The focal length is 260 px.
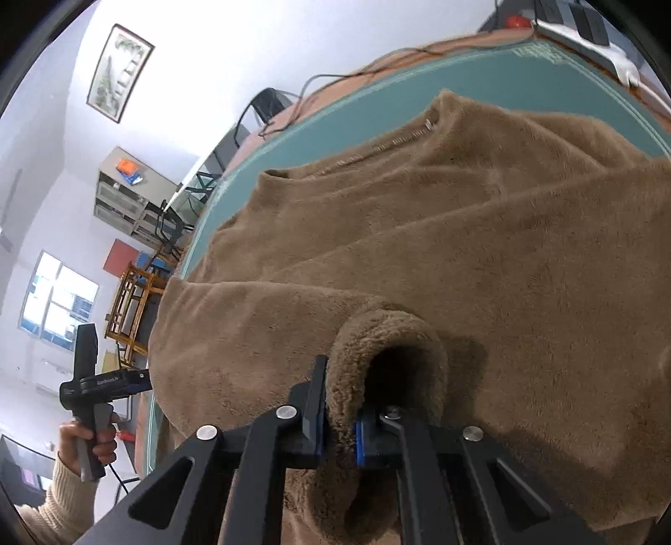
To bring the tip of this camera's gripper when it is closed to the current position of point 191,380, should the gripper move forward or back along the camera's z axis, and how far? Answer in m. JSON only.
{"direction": "forward", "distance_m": 0.038}

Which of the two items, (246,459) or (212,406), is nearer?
(246,459)

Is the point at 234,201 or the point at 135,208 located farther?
the point at 135,208

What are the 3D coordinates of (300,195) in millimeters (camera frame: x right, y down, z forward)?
(-39, -100, 241)

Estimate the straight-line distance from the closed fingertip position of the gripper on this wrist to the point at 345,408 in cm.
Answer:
5.3

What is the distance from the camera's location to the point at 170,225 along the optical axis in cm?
257.3

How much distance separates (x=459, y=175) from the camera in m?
0.14

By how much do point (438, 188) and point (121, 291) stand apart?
359.8 centimetres

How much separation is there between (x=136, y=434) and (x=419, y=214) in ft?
2.26

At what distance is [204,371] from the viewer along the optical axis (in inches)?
6.56

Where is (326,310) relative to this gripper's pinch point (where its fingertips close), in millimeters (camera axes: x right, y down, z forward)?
(-9, -29, 14)

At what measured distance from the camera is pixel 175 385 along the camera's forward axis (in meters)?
0.17

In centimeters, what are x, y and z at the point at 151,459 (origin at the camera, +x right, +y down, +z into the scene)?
(-33.7, 29.1, 30.0)

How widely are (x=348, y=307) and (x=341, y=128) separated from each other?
285 mm

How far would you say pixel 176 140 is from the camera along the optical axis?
1997 millimetres

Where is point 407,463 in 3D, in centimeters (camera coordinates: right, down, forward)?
(1.7, 4.1, 5.3)

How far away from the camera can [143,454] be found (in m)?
0.34

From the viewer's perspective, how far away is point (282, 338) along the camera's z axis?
0.15 metres

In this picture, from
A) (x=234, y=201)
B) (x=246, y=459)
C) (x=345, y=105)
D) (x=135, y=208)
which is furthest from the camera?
(x=135, y=208)

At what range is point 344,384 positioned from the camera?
0.256 feet

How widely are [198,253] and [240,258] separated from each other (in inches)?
9.62

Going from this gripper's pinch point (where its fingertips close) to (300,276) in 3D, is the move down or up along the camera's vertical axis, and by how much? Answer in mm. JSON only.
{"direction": "up", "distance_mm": 50}

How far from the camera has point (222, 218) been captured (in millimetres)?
425

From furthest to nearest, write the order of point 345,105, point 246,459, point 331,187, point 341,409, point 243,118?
point 243,118 → point 345,105 → point 331,187 → point 341,409 → point 246,459

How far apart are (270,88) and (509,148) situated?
212.1 cm

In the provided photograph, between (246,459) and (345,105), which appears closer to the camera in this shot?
(246,459)

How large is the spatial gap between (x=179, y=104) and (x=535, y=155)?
2775 millimetres
